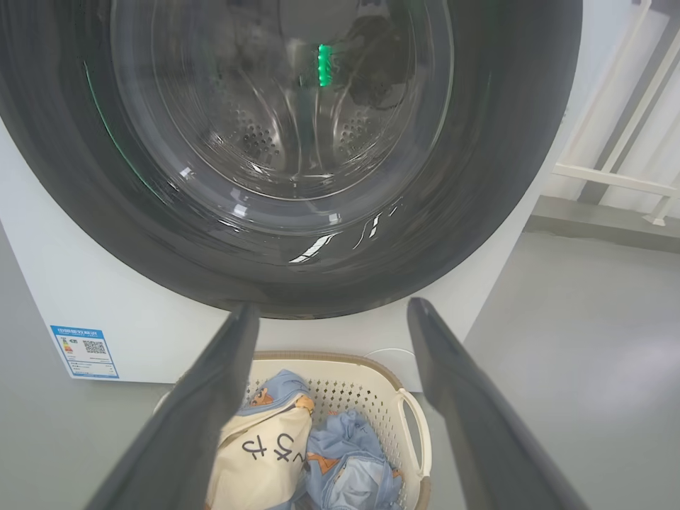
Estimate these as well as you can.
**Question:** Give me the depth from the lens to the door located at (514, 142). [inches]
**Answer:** ~13 in

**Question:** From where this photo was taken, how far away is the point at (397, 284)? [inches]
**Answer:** ~15 in

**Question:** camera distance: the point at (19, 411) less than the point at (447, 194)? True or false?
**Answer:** false

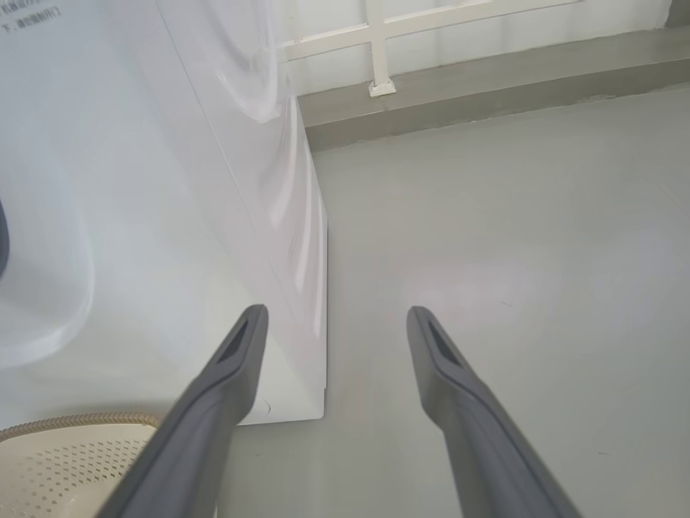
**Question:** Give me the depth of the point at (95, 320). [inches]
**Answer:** ~11 in

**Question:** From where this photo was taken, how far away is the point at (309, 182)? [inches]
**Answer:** ~24 in

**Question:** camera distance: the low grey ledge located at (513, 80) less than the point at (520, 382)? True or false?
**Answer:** false

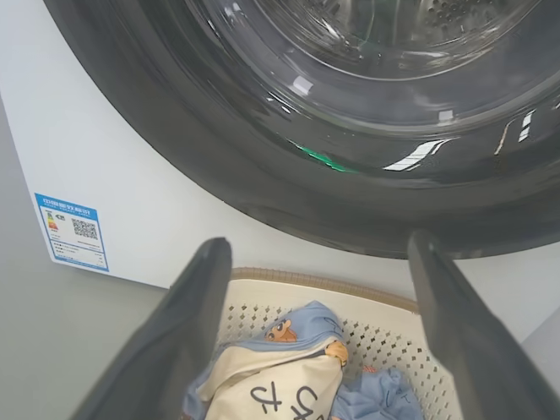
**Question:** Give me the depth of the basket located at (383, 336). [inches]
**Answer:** ~18 in

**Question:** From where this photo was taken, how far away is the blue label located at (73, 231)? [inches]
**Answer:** ~19 in

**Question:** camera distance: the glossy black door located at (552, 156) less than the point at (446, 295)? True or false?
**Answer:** false

